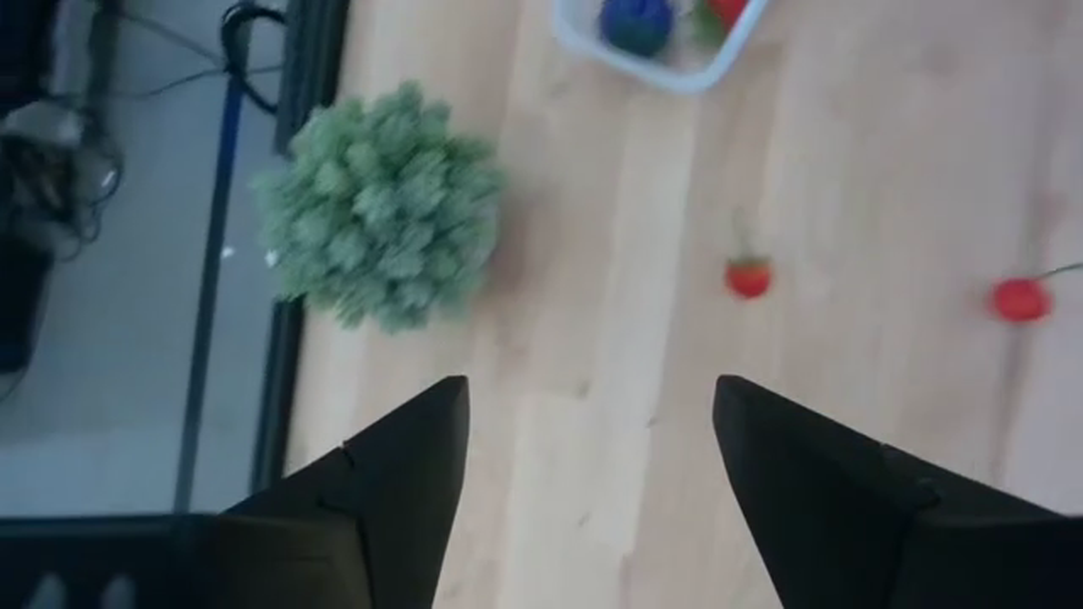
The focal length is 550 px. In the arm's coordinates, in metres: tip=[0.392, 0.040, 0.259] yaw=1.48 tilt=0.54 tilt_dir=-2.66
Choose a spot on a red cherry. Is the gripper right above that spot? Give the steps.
Red cherry: pixel (1021, 298)
Going straight down, the gripper lands at: (687, 374)
Offset right in the image ≈ 0.175 m
Offset up in the image ≈ 0.040 m
Image right, in the arm's axes = (cos(yaw), sin(yaw)) = (cos(1.48), sin(1.48)) = (0.091, 0.996)
Image up, in the arm's axes = (-sin(yaw), cos(yaw)) = (-0.996, 0.091)
Move = offset right × image right + offset up × image up = 0.175 × (0.091, 0.996) + 0.040 × (-0.996, 0.091) = (-0.024, 0.178) m
Goal = tip + move = (0.392, 0.040) + (-0.024, 0.178) = (0.368, 0.218) m
Length of the move = √((-0.024)² + 0.178²) = 0.180 m
Lined up (within 0.02 m)? 0.180 ≥ 0.02, so no
